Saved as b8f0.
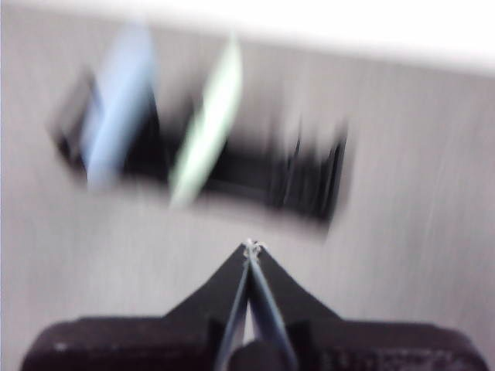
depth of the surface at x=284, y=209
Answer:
Looks like 49.8cm.
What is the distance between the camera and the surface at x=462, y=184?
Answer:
Looks like 53.9cm.
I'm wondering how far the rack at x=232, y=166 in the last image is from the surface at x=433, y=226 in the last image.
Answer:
Looks like 30.6cm.
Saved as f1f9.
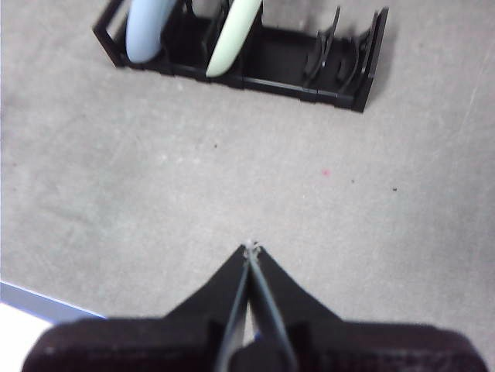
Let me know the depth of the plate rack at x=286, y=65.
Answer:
About 53.1cm from the camera.
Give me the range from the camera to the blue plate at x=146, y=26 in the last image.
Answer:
About 44.1cm from the camera.
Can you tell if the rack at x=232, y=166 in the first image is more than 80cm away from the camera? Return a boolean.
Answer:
False
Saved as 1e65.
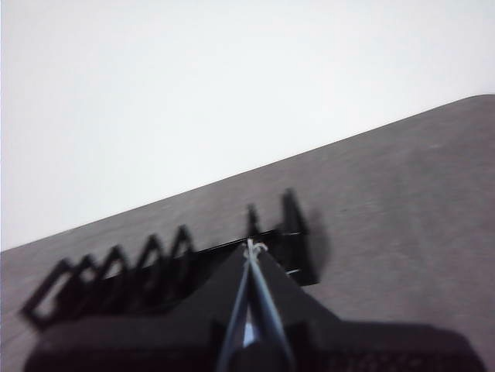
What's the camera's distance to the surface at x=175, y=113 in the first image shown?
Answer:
Roughly 61.9cm.
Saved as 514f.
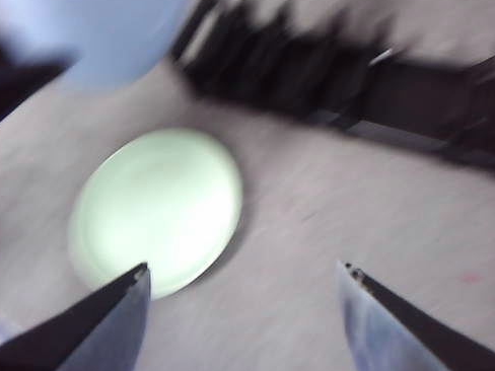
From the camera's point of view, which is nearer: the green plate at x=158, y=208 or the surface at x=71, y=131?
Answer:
The green plate at x=158, y=208, it seems.
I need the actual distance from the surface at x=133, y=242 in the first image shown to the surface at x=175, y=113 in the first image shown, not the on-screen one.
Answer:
The distance is about 24.7cm.
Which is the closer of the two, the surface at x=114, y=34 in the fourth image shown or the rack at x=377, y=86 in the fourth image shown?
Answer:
The surface at x=114, y=34 in the fourth image shown is nearer.
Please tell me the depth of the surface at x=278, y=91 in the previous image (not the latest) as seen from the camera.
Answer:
About 72.8cm.
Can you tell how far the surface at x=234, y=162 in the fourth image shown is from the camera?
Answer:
Roughly 53.7cm.
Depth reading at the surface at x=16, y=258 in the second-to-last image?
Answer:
Depth: 85.5cm.
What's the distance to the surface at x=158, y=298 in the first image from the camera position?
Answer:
The depth is 44.9cm.
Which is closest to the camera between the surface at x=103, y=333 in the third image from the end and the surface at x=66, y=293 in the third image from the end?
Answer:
It's the surface at x=103, y=333 in the third image from the end.
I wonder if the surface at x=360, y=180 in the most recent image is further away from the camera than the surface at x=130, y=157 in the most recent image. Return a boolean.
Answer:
False
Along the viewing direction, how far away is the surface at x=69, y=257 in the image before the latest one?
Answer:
75.4cm, roughly.
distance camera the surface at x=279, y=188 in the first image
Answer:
50.7cm, roughly.
